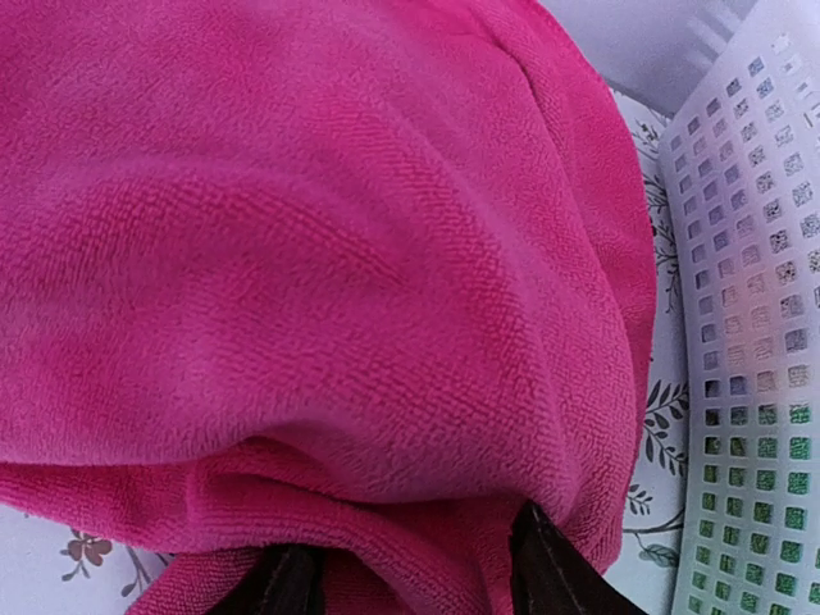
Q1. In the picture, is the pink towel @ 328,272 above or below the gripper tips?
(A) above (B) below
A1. (A)

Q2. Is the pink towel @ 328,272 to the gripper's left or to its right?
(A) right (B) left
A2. (B)

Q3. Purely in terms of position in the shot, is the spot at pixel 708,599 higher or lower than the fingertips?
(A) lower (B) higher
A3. (A)

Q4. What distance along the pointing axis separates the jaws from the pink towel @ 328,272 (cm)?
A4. 0.8 cm

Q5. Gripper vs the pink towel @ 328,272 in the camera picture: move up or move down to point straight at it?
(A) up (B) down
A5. (A)

